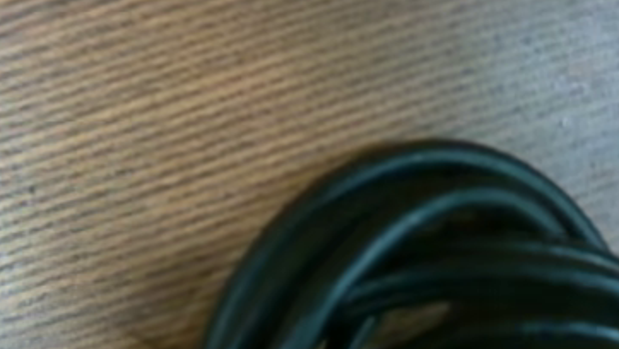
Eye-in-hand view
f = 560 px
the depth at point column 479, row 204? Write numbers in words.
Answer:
Ten centimetres.
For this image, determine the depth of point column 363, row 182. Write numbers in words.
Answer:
Ten centimetres.
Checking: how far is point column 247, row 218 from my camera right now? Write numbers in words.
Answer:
Ten centimetres.
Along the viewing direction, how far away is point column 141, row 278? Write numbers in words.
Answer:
Nine centimetres.
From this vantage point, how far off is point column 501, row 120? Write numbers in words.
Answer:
Eleven centimetres.
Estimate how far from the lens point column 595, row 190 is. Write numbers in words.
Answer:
Eleven centimetres.
